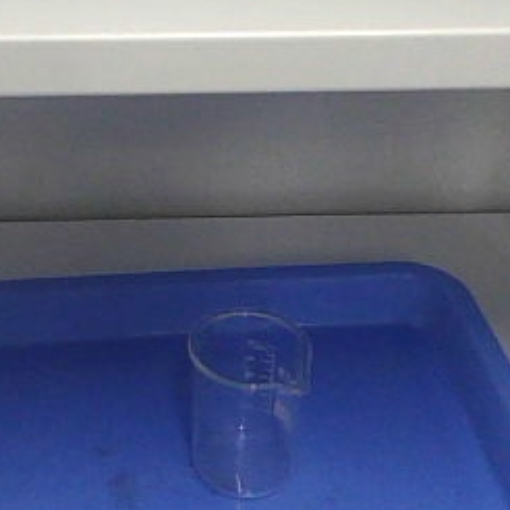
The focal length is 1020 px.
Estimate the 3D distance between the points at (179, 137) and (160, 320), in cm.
15.9
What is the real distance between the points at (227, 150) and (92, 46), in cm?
43.5
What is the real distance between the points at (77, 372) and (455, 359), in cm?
21.3
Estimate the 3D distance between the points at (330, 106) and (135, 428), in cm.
27.7
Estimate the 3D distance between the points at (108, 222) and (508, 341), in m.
0.28
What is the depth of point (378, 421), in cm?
54.3
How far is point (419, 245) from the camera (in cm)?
69.6
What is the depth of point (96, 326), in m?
0.60
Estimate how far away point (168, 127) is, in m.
0.72
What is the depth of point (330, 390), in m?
0.56
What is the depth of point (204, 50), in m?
0.30
